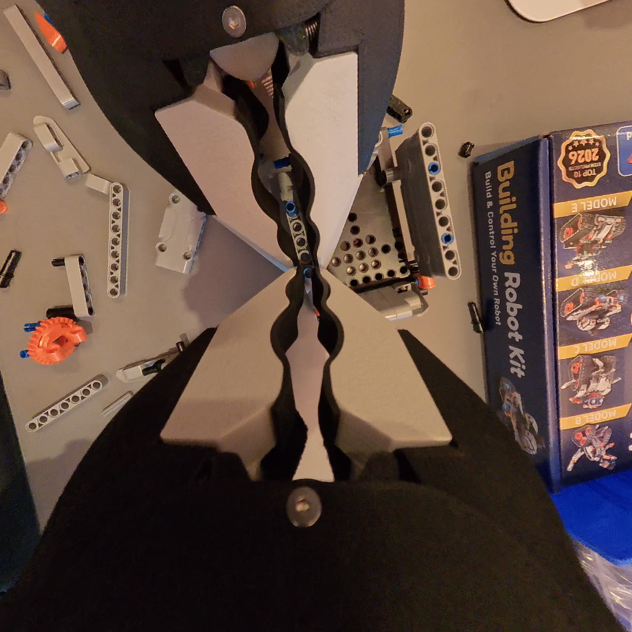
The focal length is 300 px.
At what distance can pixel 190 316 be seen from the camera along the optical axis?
206 mm

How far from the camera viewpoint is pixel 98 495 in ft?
0.181

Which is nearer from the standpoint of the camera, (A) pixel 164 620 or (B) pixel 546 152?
(A) pixel 164 620

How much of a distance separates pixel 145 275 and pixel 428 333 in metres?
0.210

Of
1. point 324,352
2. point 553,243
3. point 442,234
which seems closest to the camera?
point 442,234

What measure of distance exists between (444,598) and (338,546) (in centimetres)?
1.5

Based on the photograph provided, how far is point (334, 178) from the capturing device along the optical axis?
115 mm

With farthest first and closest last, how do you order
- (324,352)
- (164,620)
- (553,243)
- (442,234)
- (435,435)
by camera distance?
(324,352) → (553,243) → (442,234) → (435,435) → (164,620)

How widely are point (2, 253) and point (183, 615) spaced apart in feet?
0.789

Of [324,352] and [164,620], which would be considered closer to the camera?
[164,620]

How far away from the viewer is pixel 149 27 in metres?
0.069

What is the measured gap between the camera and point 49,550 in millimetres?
48

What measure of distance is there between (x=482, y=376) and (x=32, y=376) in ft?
1.078

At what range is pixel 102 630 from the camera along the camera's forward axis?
0.039 m

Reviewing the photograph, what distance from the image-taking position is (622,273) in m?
0.183

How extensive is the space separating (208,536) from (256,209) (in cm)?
10.5

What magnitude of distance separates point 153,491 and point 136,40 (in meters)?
0.104

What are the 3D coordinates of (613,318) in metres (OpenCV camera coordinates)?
(0.180, 0.000, 0.188)

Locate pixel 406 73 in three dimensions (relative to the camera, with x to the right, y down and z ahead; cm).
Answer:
(6.1, -16.7, 19.8)

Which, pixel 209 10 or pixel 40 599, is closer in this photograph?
pixel 40 599

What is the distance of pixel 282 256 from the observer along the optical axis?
14.1 centimetres

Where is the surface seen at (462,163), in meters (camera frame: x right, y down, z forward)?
(0.107, -0.113, 0.216)

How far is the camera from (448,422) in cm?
7.0
